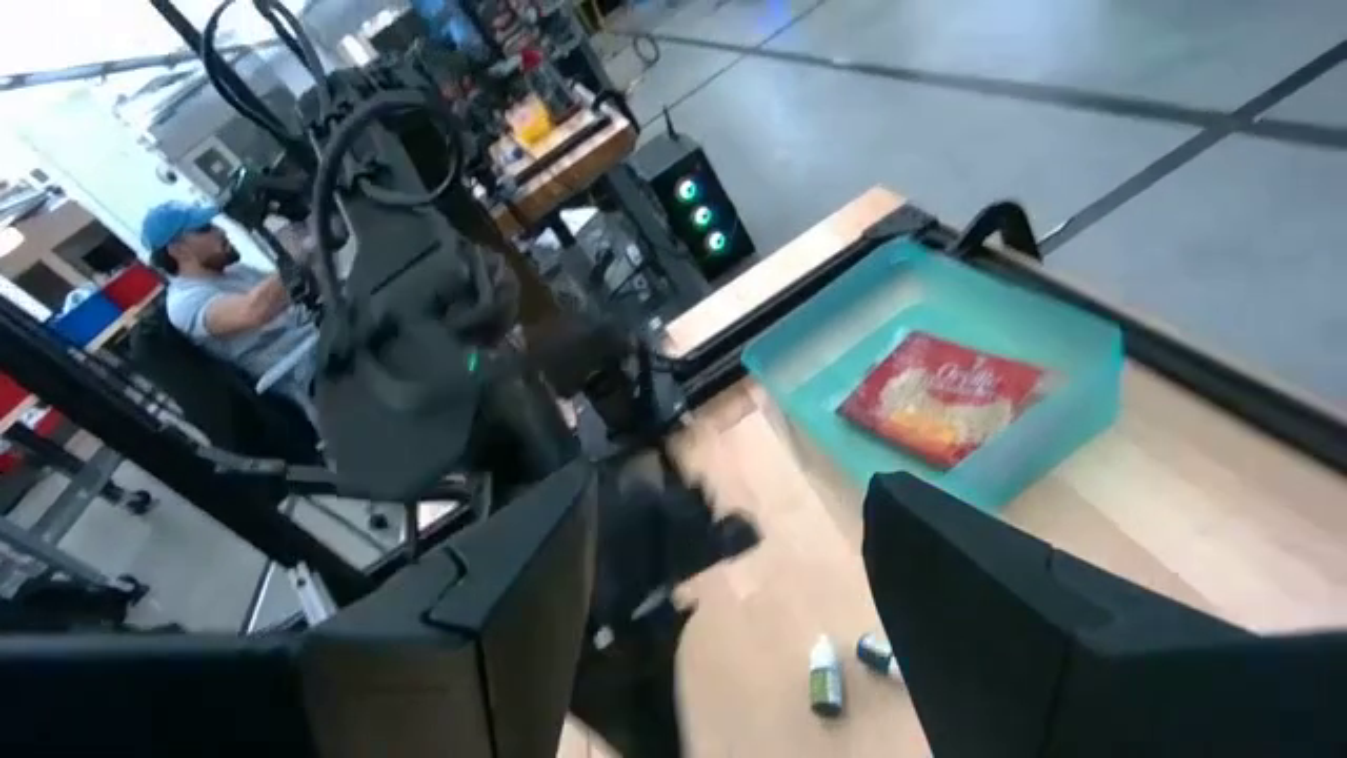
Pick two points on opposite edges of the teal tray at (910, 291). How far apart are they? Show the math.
Real size ≈ 19.5 cm
Opposite edges: (831, 458), (1042, 297)
Apparent size = √((1042 - 831)² + (458 - 297)²) = 265 px
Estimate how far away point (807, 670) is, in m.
0.447
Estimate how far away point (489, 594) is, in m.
0.065
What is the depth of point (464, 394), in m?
0.244
